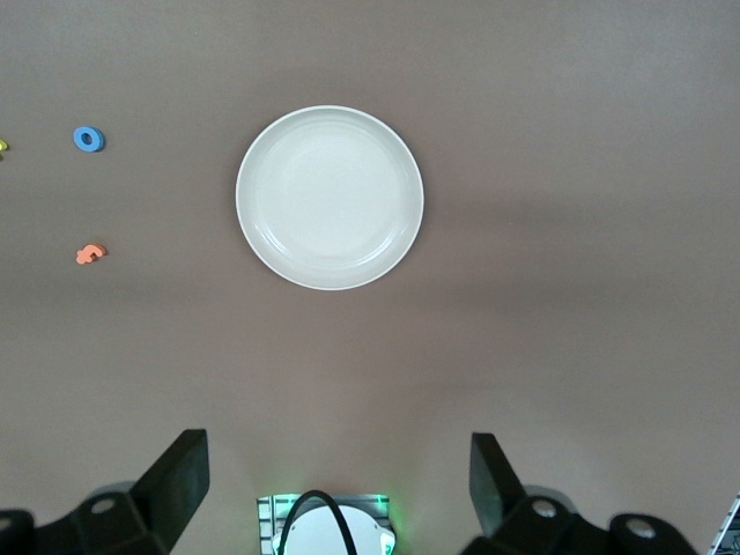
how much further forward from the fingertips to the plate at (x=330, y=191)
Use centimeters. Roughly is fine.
34 centimeters in the pointing direction.
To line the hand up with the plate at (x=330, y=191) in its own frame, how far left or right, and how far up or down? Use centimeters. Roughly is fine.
It's 3 centimeters left and 12 centimeters up in the gripper's frame.
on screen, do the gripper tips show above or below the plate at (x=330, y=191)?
The gripper tips appear below the plate at (x=330, y=191) in the image.
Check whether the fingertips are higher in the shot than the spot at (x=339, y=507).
Yes.
